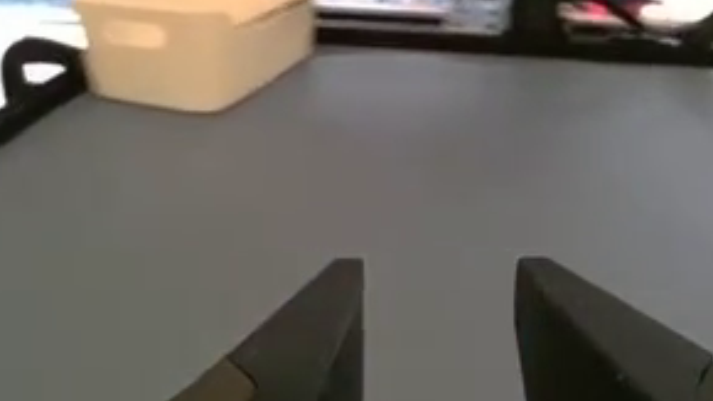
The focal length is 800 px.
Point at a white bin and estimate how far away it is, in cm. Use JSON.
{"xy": [200, 33], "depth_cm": 56.9}
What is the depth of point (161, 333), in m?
0.359
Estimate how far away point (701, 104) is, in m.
0.616
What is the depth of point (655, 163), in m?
0.521
